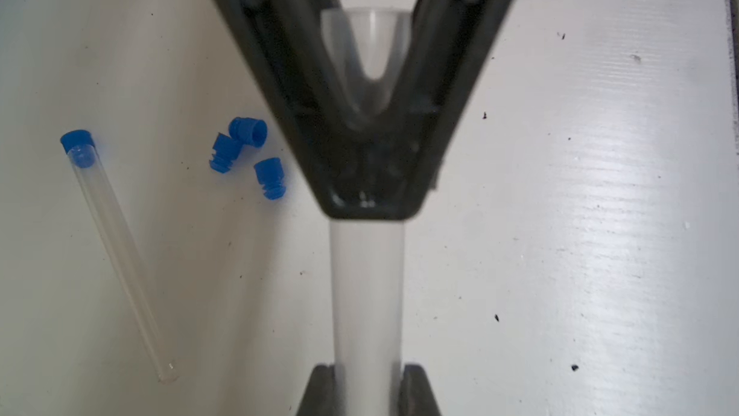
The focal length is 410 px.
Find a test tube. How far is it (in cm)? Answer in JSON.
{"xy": [126, 262], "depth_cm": 24.4}
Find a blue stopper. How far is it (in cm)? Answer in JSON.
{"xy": [247, 130], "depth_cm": 24.5}
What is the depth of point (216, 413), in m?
0.213
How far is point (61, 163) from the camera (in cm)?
27.0
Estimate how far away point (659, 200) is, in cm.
21.0
